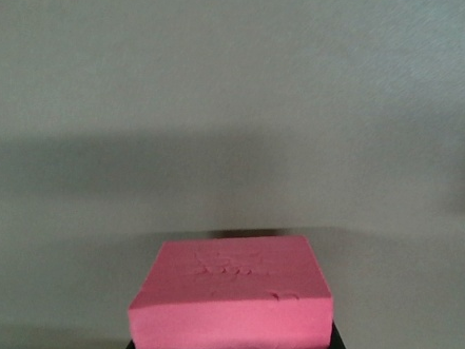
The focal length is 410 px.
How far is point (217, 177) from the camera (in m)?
0.196
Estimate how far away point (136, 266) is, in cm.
20.7
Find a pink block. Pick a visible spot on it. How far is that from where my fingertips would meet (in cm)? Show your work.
Where the fingertips would meet: at (239, 332), depth ≈ 16.4 cm
Pink block: at (232, 316), depth ≈ 12.2 cm
Ahead = object depth - fingertip depth = 12.2 - 16.4 = -4.2 cm
Right of the fingertips ≈ 0.1 cm
Down from the fingertips ≈ -2.0 cm
Straight-line distance = √(ahead² + right² + down²) = √((-4.2)² + 0.1² + (-2.0)²) = 4.7 cm
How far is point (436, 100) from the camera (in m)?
0.184
